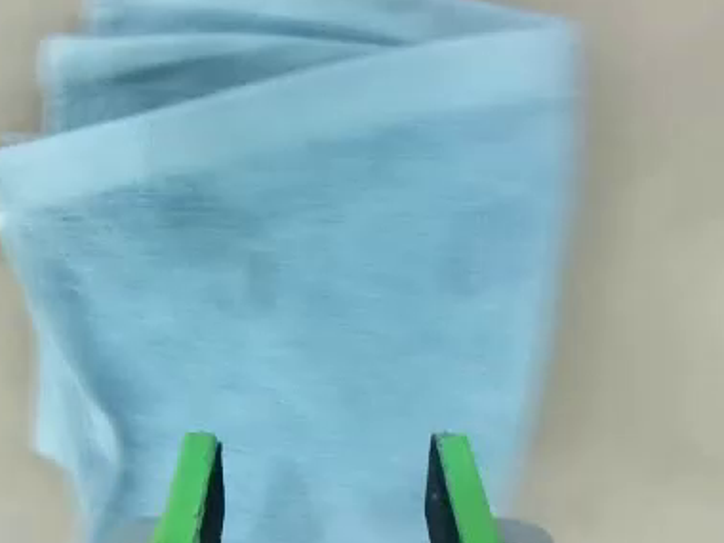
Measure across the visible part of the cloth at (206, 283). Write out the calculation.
Physical size ~ 16.8 cm
Endpoints: (8, 252), (546, 336)
Apparent size = sqrt((546 - 8)**2 + (336 - 252)**2) = 545 px
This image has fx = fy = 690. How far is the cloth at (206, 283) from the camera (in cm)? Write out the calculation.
Depth = focal length * physical size / apparent size = 690 * 16.8 / 545 = 21.3 cm
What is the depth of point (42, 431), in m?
0.227
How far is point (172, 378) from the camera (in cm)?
21.7
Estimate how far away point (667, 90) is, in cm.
20.3
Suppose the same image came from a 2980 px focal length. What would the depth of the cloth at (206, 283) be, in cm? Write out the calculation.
Depth = focal length * physical size / apparent size = 2980 * 16.8 / 545 = 91.9 cm
